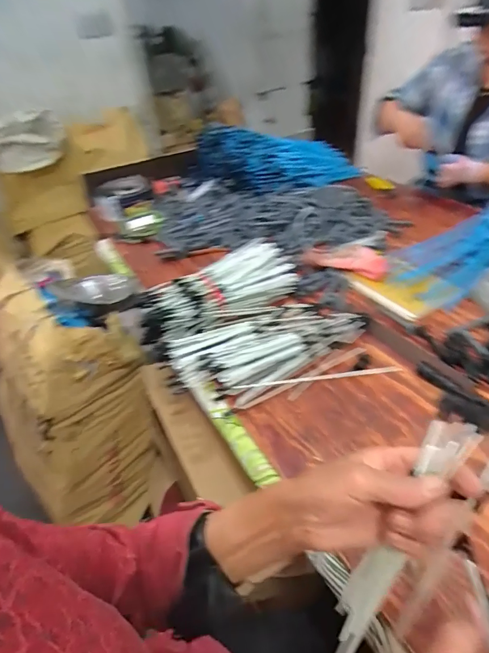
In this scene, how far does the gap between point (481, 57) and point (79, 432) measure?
151.0cm

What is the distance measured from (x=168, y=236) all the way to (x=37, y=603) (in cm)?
98.8

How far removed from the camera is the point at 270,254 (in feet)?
2.58

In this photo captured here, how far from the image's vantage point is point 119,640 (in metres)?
0.26

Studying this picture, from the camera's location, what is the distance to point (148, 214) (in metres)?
1.22

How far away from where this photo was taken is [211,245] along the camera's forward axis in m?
1.05

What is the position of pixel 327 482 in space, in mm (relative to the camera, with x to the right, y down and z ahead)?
(62, 118, 293)

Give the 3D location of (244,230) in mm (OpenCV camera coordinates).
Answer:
(-1, -261, 1061)

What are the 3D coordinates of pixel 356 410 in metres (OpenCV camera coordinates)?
(0.171, 0.128, 0.591)

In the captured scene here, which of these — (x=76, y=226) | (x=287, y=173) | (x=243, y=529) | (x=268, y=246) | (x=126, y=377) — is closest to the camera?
(x=243, y=529)

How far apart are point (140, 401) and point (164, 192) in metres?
0.76

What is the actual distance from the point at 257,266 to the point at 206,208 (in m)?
0.49

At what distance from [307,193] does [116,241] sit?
58.5 cm

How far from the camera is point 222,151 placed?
1.38m

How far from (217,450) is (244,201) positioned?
757 mm

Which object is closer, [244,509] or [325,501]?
[325,501]

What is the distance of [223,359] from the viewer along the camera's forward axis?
0.63 meters

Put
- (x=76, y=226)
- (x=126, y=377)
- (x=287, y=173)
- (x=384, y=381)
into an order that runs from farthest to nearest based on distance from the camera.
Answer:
(x=76, y=226) → (x=287, y=173) → (x=126, y=377) → (x=384, y=381)

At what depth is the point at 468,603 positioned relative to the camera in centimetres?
24.1

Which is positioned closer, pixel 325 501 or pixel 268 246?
pixel 325 501

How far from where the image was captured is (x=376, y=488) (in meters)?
0.28

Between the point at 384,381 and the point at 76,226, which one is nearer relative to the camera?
the point at 384,381

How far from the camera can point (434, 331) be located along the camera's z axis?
0.69m
